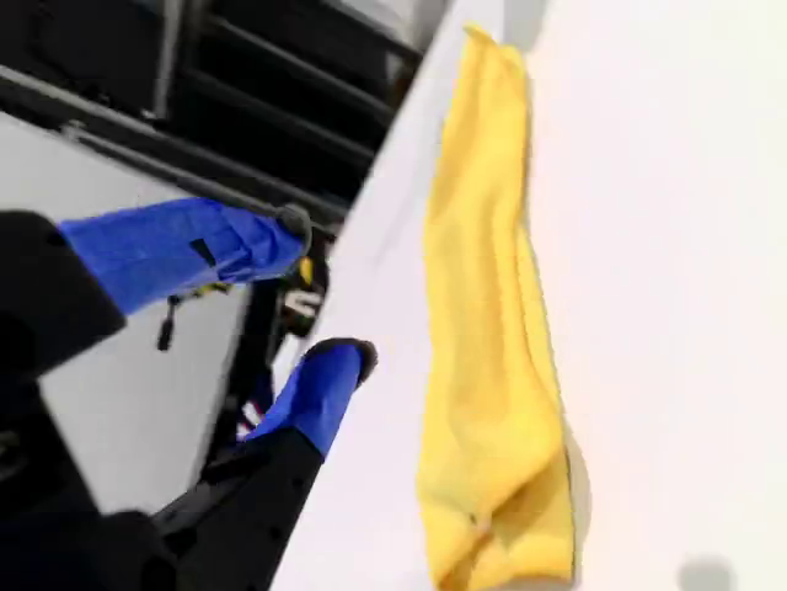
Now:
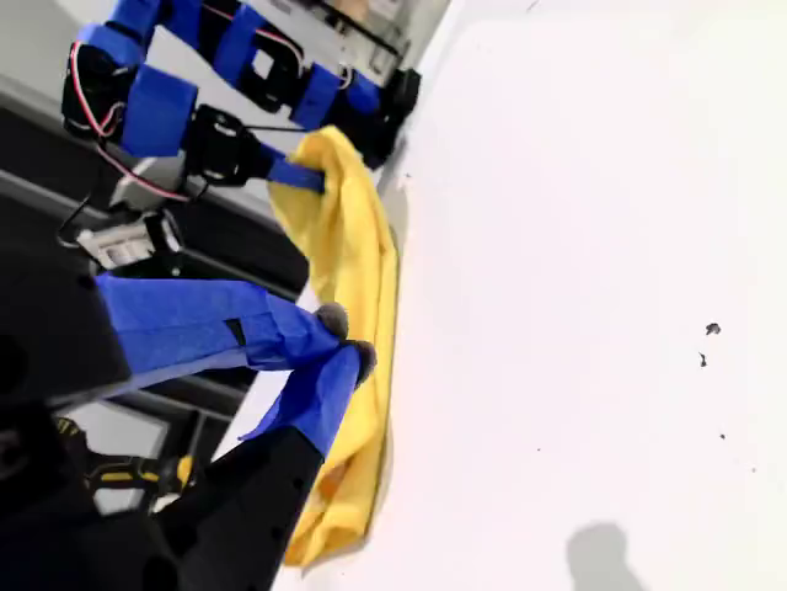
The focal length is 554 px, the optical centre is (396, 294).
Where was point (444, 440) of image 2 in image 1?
[624, 248]
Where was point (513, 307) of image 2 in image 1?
[729, 105]
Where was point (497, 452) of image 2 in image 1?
[704, 264]
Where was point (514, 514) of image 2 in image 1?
[729, 325]
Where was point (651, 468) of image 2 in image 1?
out of view
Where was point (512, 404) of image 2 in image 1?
[727, 216]
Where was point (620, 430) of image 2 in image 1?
out of view
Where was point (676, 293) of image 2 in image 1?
out of view
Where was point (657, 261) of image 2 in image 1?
out of view
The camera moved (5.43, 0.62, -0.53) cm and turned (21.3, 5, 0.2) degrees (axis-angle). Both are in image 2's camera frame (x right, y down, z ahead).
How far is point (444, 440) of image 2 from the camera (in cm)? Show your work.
Match in image 1: (624, 248)
Lens distortion: small
With the camera's turn undone = (624, 248) rotated by (-21.3, -5, -0.2) degrees = (577, 456)
Shift in x = 577 - 444 = 133 px
Pixels from centre = 577 - 396 = 181 px
Depth = (focal length × move right - pixels from centre × move ahead) / shift = (554 × 5.43 - 181 × (-0.53)) / 133 = (3008.22 - (-95.93)) / 133 = 3104.15 / 133 = 23.3 cm
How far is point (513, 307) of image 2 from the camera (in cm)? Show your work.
Match in image 1: (729, 105)
Lens distortion: small
With the camera's turn undone = (729, 105) rotated by (-21.3, -5, -0.2) degrees = (651, 320)
Shift in x = 651 - 513 = 138 px
Pixels from centre = 651 - 396 = 255 px
Depth = (focal length × move right - pixels from centre × move ahead) / shift = (554 × 5.43 - 255 × (-0.53)) / 138 = (3008.22 - (-135.15)) / 138 = 3143.37 / 138 = 22.8 cm
